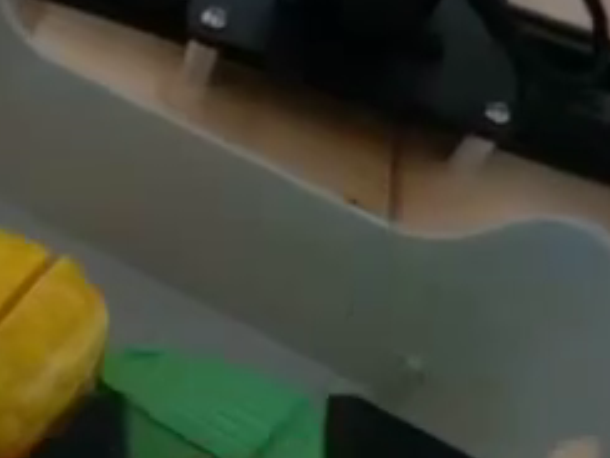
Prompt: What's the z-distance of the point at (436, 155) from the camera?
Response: 329 mm

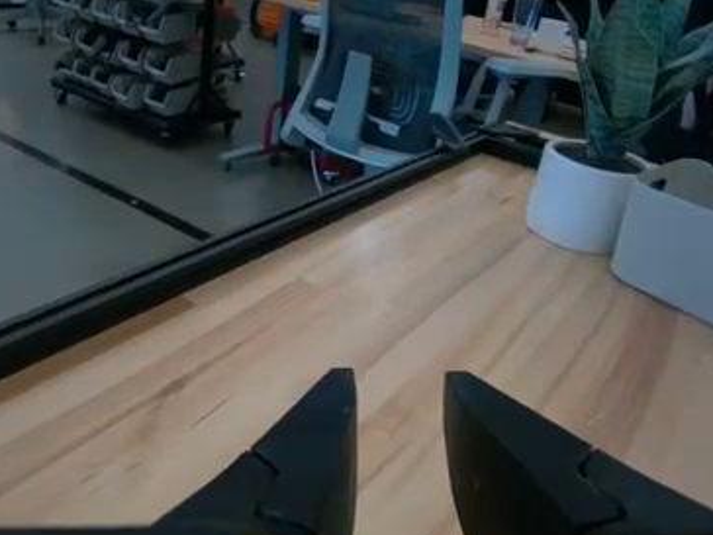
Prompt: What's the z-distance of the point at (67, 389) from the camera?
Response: 322 mm

